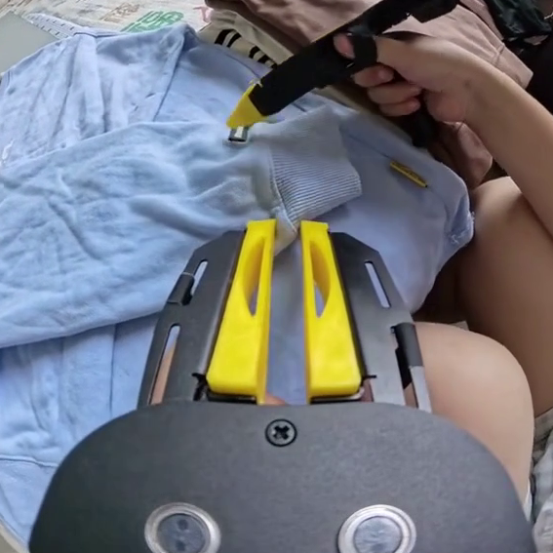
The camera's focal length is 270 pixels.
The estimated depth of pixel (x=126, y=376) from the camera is 16 cm.
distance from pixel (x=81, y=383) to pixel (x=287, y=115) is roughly 27 cm
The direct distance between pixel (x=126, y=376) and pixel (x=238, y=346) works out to 14 cm.
